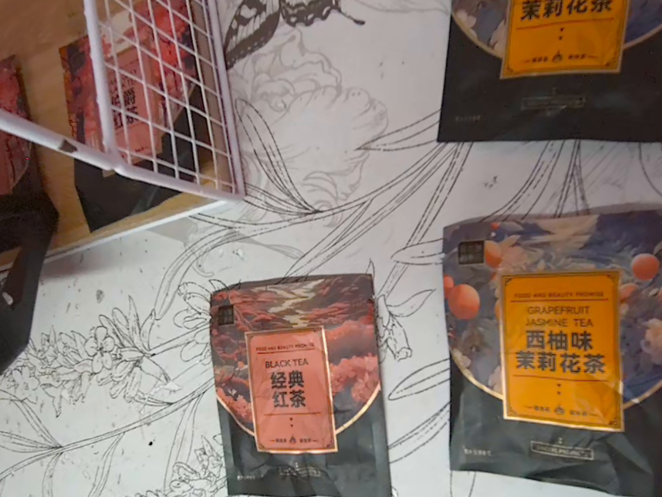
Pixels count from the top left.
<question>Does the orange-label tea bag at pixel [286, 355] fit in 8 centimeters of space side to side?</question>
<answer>yes</answer>
